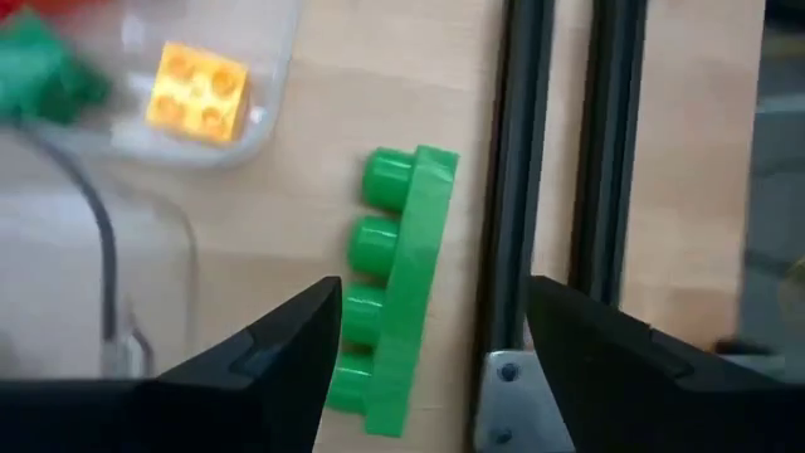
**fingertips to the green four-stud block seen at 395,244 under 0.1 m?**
Yep

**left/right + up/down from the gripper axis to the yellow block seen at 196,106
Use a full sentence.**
The in-plane displacement from the gripper axis to the yellow block seen at 196,106 amounts to 94 mm to the left and 44 mm up.

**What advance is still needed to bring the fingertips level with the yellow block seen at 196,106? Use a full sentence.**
Only counting the approach direction, the yellow block seen at 196,106 is forward of the fingertip plane by 73 mm.

